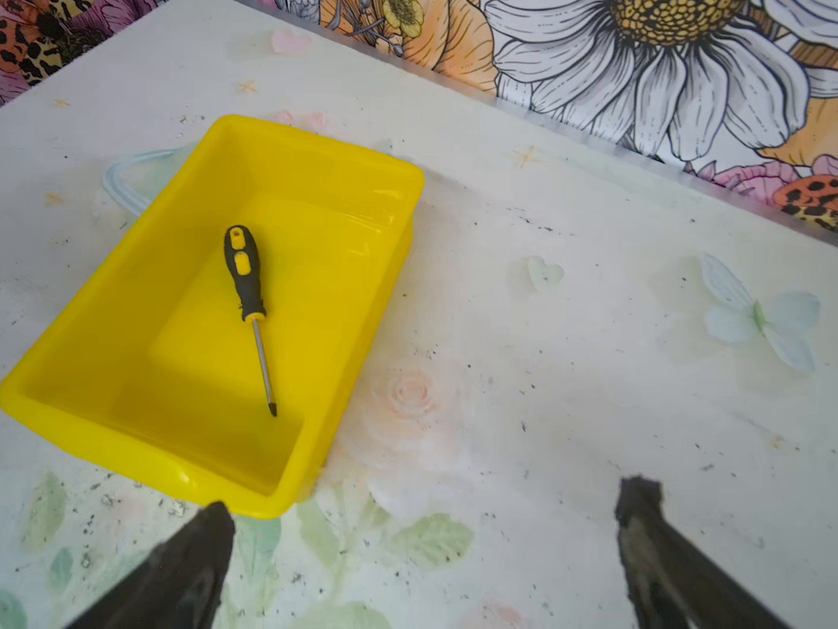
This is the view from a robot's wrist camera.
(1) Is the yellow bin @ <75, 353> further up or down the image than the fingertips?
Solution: Up
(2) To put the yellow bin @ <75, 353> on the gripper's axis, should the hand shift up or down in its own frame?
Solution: Down
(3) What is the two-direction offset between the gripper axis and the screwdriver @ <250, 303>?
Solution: Left: 0.137 meters; down: 0.060 meters
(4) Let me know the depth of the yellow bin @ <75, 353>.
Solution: Around 0.249 meters
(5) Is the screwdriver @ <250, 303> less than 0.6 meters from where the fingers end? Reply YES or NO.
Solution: YES
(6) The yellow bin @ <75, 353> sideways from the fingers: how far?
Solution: Left: 0.220 meters
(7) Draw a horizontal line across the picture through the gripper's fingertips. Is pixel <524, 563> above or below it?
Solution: Below
